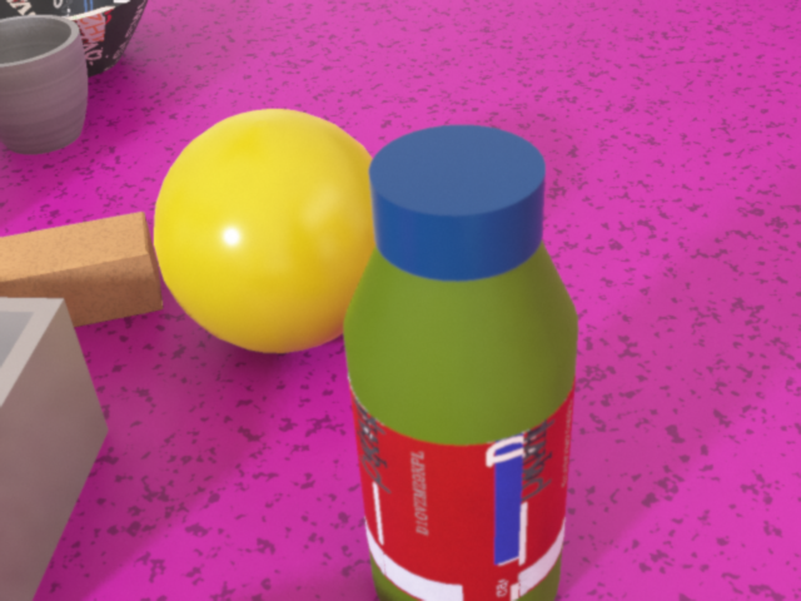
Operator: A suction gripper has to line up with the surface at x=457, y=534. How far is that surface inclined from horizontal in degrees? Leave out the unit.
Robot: 90
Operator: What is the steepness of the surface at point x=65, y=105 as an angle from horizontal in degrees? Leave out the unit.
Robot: 77
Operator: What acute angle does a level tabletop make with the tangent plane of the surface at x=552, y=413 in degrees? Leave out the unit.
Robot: 89
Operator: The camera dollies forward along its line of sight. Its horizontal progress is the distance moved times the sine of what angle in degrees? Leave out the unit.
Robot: 52
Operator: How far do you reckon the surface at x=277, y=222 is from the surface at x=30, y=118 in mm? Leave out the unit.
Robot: 185
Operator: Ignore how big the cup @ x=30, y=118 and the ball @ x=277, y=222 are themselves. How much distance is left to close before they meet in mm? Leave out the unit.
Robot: 117
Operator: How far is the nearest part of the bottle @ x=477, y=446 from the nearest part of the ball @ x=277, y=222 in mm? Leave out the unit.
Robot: 48
